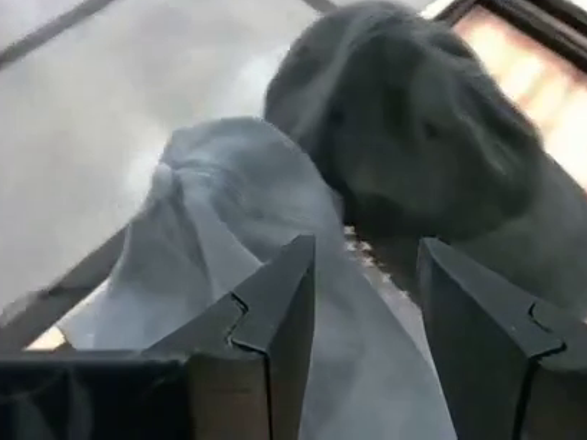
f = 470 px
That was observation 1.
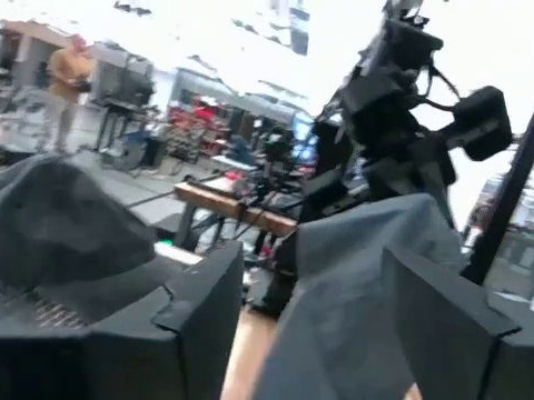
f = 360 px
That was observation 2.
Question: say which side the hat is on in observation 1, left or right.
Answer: right

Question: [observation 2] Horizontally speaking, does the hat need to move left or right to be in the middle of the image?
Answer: right

